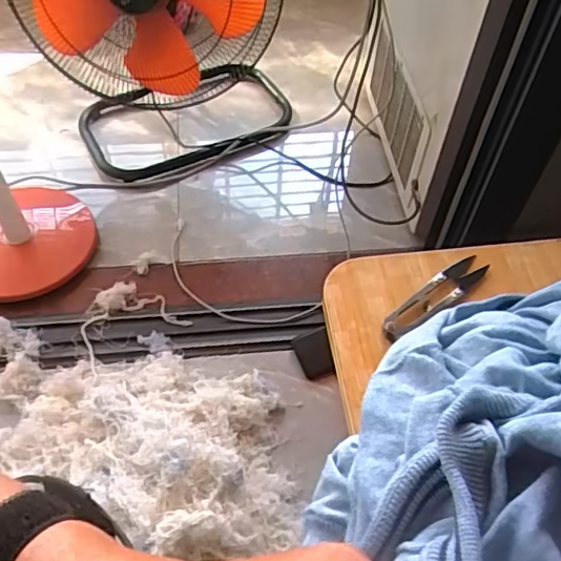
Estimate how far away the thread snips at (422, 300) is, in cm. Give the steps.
Edges: (384, 335), (489, 264)
True span ≈ 8.9 cm
Apparent span = √((489 − 384)² + (335 − 264)²) = 127 px
Focal length ≈ 590 px
Distance = focal length × true span ÷ apparent span = 590 × 8.9 ÷ 127 = 41.3 cm
